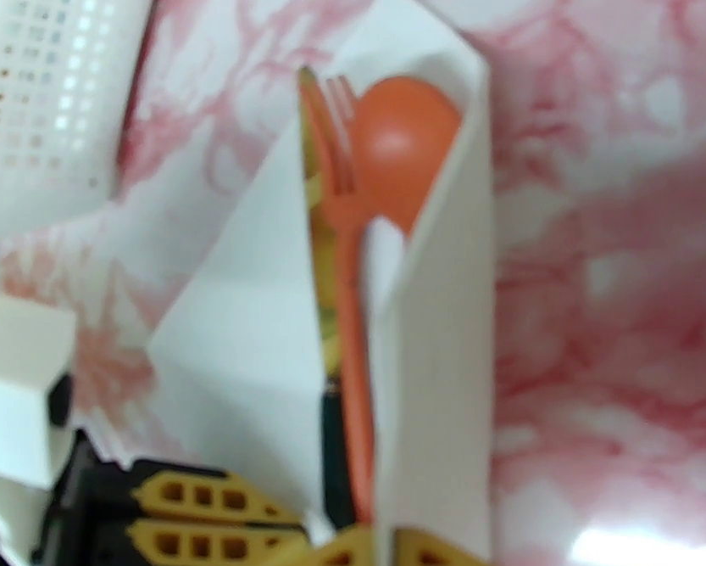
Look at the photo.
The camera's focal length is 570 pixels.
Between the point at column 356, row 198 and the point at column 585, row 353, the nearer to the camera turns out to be the point at column 585, row 353.
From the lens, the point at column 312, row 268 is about 19.3 centimeters away.
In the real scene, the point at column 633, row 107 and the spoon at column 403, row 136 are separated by 6.0 centimeters, point to point.
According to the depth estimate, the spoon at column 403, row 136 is 14.4 centimeters from the camera.
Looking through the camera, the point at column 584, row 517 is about 13.1 centimeters away.
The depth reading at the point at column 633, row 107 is 12.2 centimeters.
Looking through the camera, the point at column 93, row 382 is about 34.0 centimeters away.
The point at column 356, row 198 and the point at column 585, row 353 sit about 8.4 centimeters from each other.
